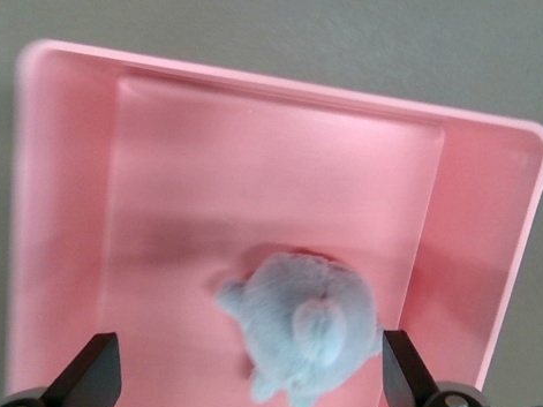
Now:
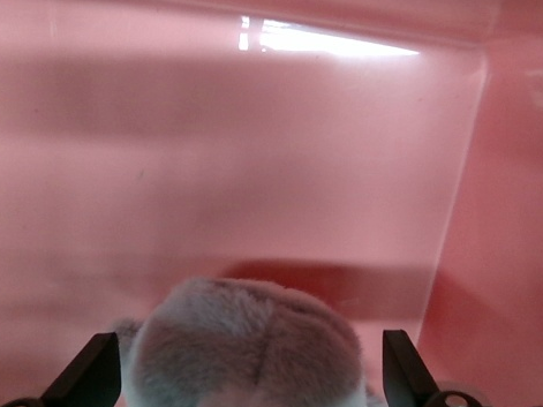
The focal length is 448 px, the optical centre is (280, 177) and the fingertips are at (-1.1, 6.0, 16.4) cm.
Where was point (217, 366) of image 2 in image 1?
[303, 292]
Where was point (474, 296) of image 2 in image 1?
[440, 254]
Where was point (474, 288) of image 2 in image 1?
[441, 250]
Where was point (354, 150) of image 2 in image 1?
[369, 179]
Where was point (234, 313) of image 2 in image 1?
[307, 269]
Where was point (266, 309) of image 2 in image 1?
[324, 268]
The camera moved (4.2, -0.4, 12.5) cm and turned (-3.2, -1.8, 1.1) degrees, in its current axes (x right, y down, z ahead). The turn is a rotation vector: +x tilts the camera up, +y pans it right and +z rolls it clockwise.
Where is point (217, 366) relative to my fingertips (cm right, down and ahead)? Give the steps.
In image 1: (303, 292)
Lens distortion: small
With the camera's turn undone = (303, 292) rotated by (3.2, 1.8, -1.1) degrees = (319, 265)
Disparity in x = 319 - 217 = 102 px
Pixels from centre = 319 - 280 = 39 px
Depth = (focal length * move right - pixels from centre * move ahead) / disparity = (448 * 4.2 - 39 * 12.5) / 102 = (1881.6 - 487.5) / 102 = 1394.1 / 102 = 13.7 cm
Right of the camera = (x - centre x) * depth / focal length = (217 - 280) * 13.7 / 448 = -1.9 cm
Down from the camera = (y - centre y) * depth / focal length = (366 - 177) * 13.7 / 448 = 5.8 cm
From the fingertips = (right, down, depth) - fingertips = (-1.9, 5.8, 13.7) - (-1.1, 6.0, 16.4) = (-0.8, -0.2, -2.7) cm
Would the fingertips close on that exact spot? maybe
